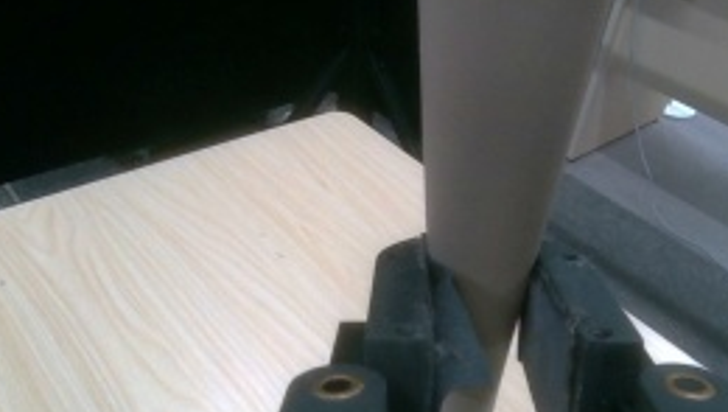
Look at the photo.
Measure the beige handle near (x=497, y=121) to the spot at (x=721, y=242), straight line. No need to be exact.
=> approximately 196cm
Would you say the beige handle near (x=497, y=121) or the spot at (x=721, y=242) is farther from the camera?
=> the spot at (x=721, y=242)
Checking: how far is the spot at (x=693, y=248) from my camera right now? No need to be exact.
=> approximately 170cm
How far from the camera would you say the spot at (x=681, y=239) is? No need to be exact.
=> approximately 173cm
